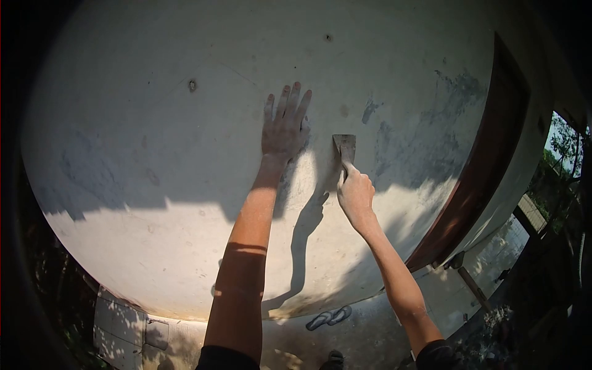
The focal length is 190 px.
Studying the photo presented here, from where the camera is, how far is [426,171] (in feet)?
1.924

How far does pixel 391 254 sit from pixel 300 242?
37.6cm

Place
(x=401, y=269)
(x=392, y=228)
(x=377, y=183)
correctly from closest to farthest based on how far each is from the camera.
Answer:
(x=401, y=269)
(x=377, y=183)
(x=392, y=228)

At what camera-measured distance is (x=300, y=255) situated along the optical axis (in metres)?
0.707

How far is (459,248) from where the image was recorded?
152.2 centimetres

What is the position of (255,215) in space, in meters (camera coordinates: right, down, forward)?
(-0.072, 0.038, 0.264)

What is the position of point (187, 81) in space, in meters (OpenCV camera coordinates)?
(-0.228, -0.208, 0.267)

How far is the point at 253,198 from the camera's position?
0.293 m

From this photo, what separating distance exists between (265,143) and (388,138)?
1.053 feet

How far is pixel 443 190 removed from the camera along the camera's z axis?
2.267ft

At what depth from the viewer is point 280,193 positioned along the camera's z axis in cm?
49.4

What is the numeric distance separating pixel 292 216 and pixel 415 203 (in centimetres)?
50.0

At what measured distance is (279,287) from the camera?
2.817ft

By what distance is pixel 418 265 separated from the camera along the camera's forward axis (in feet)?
5.402

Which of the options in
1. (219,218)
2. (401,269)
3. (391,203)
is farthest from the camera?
(391,203)

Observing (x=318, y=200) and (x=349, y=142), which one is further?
(x=318, y=200)

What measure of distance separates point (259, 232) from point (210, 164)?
0.244 metres

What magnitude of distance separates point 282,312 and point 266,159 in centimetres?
129.1

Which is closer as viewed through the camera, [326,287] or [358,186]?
[358,186]

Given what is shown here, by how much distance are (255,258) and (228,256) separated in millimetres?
34

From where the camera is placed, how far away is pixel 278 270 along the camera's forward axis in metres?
0.747

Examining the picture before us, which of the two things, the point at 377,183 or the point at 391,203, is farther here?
the point at 391,203

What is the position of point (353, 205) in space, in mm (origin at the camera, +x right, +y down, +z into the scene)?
(89, 30, 350)
